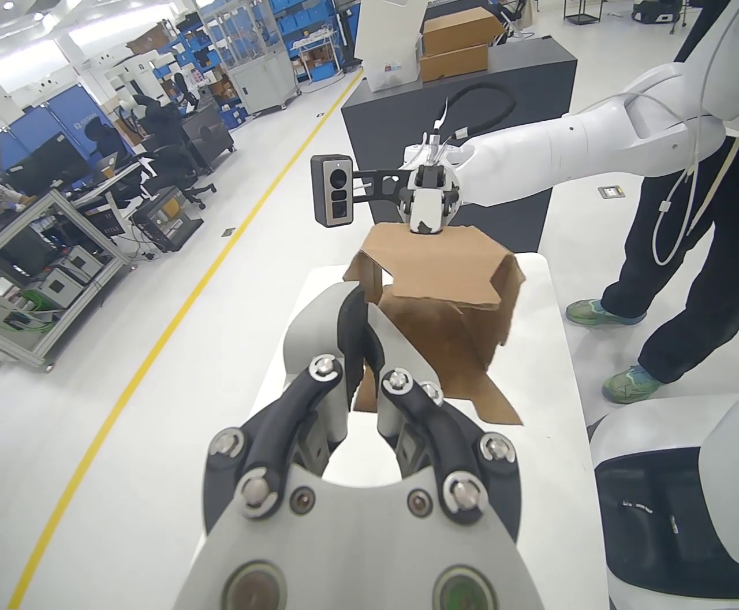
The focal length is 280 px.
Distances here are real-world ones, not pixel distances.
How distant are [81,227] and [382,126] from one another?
283.1cm

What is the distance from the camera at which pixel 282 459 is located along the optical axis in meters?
0.070

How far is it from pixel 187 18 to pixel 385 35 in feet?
25.075

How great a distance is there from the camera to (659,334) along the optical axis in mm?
800

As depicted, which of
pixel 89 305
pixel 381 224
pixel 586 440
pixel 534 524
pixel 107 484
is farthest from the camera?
pixel 89 305

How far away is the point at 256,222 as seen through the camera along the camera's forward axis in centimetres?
248.5

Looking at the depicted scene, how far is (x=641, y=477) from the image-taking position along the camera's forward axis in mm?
610

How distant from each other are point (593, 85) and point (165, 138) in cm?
453.2

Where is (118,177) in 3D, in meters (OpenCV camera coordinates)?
(-2.041, -1.101, 2.189)

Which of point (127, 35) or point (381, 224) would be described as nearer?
point (381, 224)

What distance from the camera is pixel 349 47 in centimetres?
537.4

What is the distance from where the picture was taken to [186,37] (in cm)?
541.3

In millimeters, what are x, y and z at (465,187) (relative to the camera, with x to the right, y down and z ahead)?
(131, -151, 341)

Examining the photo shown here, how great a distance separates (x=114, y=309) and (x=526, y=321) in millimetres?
3036

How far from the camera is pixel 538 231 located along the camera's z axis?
1.182 m

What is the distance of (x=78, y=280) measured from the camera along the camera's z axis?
7.302 ft

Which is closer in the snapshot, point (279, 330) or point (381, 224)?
point (381, 224)

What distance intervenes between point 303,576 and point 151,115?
435.5 centimetres

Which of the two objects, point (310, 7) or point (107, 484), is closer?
point (107, 484)

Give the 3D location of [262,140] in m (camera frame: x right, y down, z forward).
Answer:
(-1.458, -2.515, 4.042)

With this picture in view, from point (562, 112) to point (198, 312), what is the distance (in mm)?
2193

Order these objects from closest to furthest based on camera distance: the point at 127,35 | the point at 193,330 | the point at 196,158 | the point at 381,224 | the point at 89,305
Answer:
the point at 381,224
the point at 193,330
the point at 89,305
the point at 196,158
the point at 127,35

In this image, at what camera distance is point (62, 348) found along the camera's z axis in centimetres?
219.3
